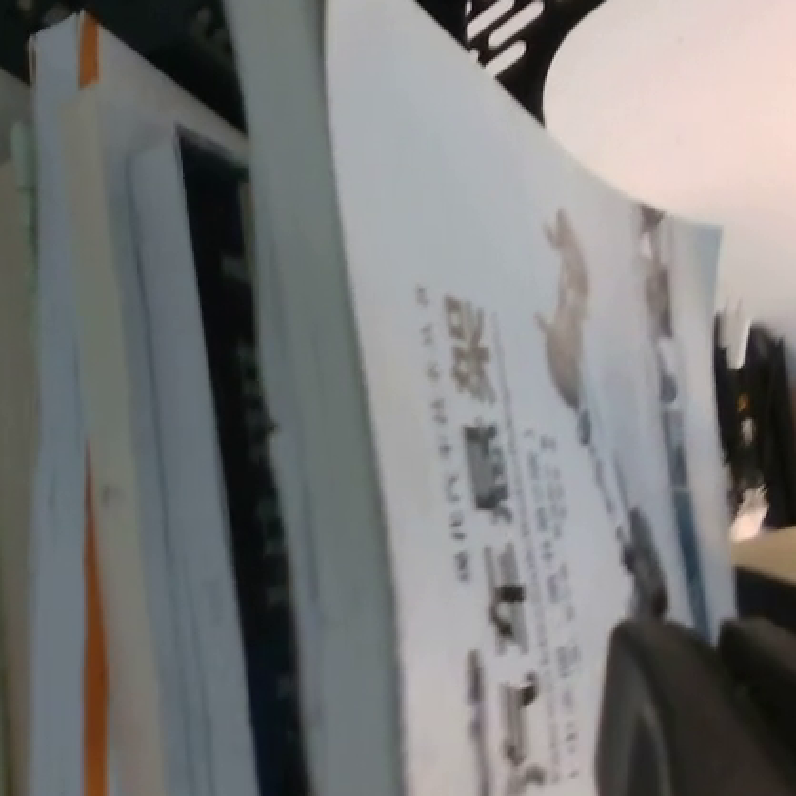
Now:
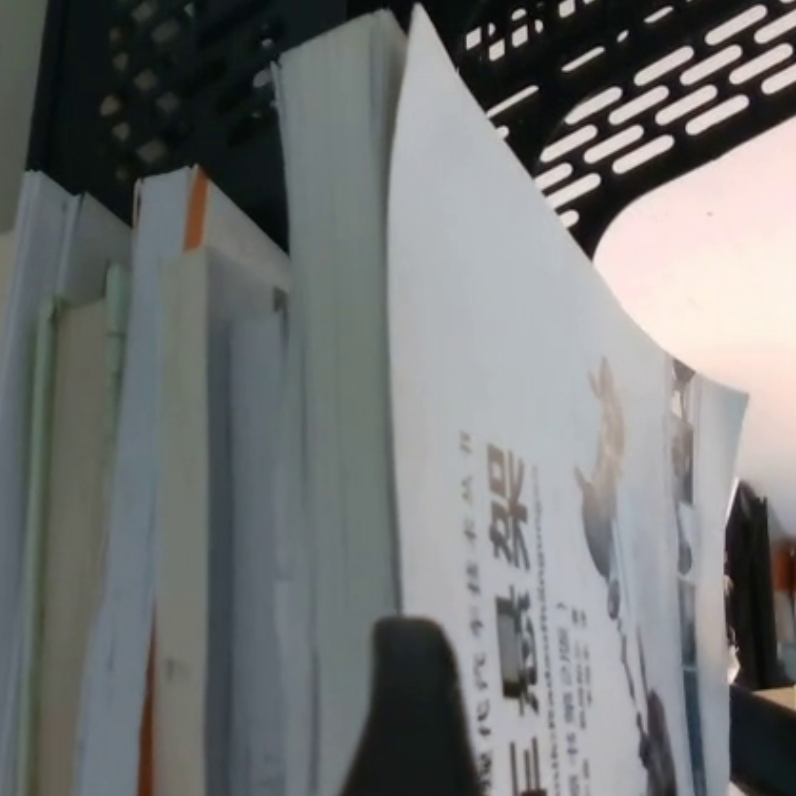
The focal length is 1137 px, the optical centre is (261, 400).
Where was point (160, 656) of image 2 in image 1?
[96, 483]
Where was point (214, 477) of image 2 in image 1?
[126, 307]
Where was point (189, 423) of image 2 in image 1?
[97, 259]
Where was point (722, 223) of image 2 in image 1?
[695, 53]
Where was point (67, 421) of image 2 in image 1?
out of view
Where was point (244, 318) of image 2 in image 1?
[142, 153]
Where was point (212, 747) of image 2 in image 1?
[153, 559]
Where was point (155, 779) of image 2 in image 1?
[104, 596]
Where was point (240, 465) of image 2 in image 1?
[153, 295]
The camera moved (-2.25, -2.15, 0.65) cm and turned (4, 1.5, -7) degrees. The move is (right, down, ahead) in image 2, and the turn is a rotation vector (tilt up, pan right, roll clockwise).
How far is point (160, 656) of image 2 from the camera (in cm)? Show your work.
In image 1: (96, 483)
Lens distortion: small
Without the rotation = (96, 483) rotated by (-4, -1.5, 7) degrees = (50, 541)
Parallax in y = 541 - 656 = -115 px
Pixels from centre = 541 - 400 = 141 px
Depth = (focal length × move down - pixels from centre × move ahead) / parallax = (1137 × (-2.15) - 141 × 0.65) / (-115) = (-2444.55 - 91.65) / (-115) = -2536.2 / (-115) = 22.1 cm
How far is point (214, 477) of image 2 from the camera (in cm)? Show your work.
In image 1: (126, 307)
Lens distortion: small
Without the rotation = (126, 307) rotated by (-4, -1.5, 7) degrees = (104, 369)
Parallax in x = 104 - 214 = -110 px
Pixels from centre = 104 - 261 = -157 px
Depth = (focal length × move right - pixels from centre × move ahead) / parallax = (1137 × (-2.25) - (-157) × 0.65) / (-110) = (-2558.25 - (-102.05)) / (-110) = -2456.2 / (-110) = 22.3 cm
